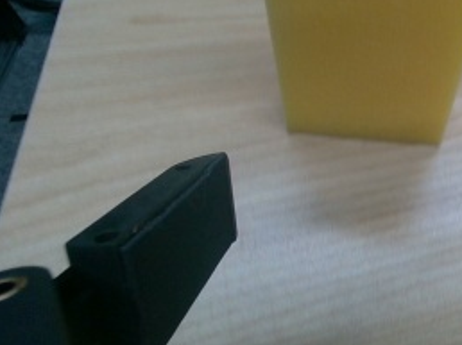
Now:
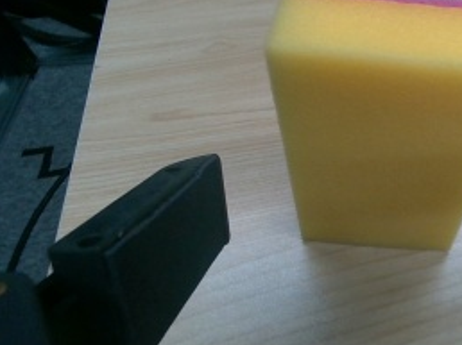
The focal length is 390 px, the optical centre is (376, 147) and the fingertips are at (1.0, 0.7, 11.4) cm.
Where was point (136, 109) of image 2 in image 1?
[116, 13]
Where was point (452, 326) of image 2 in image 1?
[442, 211]
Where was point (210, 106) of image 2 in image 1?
[194, 12]
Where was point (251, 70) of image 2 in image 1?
out of view
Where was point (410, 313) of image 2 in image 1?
[399, 200]
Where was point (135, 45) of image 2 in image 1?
out of view
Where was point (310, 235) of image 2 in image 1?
[295, 127]
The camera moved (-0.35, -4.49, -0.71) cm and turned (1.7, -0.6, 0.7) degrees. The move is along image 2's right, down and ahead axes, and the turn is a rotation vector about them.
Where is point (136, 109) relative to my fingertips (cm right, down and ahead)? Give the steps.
In image 1: (116, 13)
Lens distortion: small
With the camera's turn undone = (116, 13) rotated by (-1.7, 0.6, -0.7) degrees = (123, 30)
Shift in y = 30 - 109 = -79 px
Pixels from centre = 30 - 147 = -117 px
Depth = (focal length * move down - pixels from centre * move ahead) / shift = (390 * (-4.49) - (-117) * (-0.71)) / (-79) = (-1751.1 - 83.07) / (-79) = -1834.17 / (-79) = 23.2 cm
Right of the camera = (x - centre x) * depth / focal length = (136 - 376) * 23.2 / 390 = -14.3 cm
Down from the camera = (y - centre y) * depth / focal length = (109 - 147) * 23.2 / 390 = -2.3 cm
Offset = (right, down, depth) - fingertips = (-14.3, -2.3, 23.2) - (1.0, 0.7, 11.4) = (-15.3, -3.0, 11.8) cm
Between the fingers? no
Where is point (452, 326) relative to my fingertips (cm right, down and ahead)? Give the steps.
In image 1: (442, 211)
Lens distortion: small
With the camera's turn undone = (442, 211) rotated by (-1.7, 0.6, -0.7) degrees = (447, 222)
Shift in y = 222 - 326 = -104 px
Pixels from centre = 222 - 147 = 75 px
Depth = (focal length * move down - pixels from centre * move ahead) / shift = (390 * (-4.49) - 75 * (-0.71)) / (-104) = (-1751.1 - (-53.25)) / (-104) = -1697.85 / (-104) = 16.3 cm
Right of the camera = (x - centre x) * depth / focal length = (452 - 376) * 16.3 / 390 = 3.2 cm
Down from the camera = (y - centre y) * depth / focal length = (326 - 147) * 16.3 / 390 = 7.5 cm
Offset = (right, down, depth) - fingertips = (3.2, 7.5, 16.3) - (1.0, 0.7, 11.4) = (2.2, 6.8, 4.9) cm
Between the fingers? no
